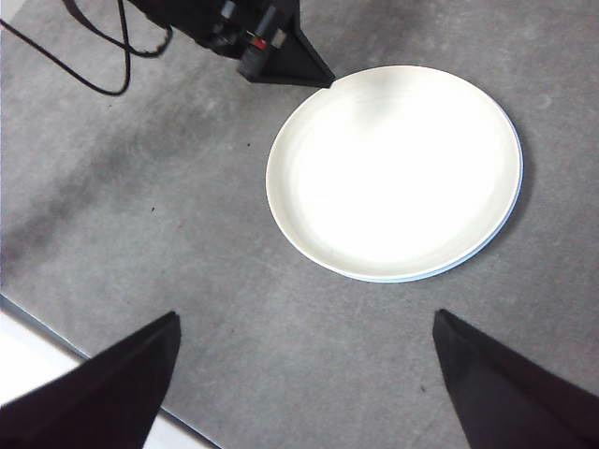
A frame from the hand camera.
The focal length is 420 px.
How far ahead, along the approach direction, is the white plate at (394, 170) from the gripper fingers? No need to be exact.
Something like 10in.
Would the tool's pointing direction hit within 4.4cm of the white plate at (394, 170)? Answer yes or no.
no
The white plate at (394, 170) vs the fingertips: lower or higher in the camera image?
The white plate at (394, 170) is higher in the camera image.
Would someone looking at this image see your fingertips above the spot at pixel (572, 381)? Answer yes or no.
Yes.
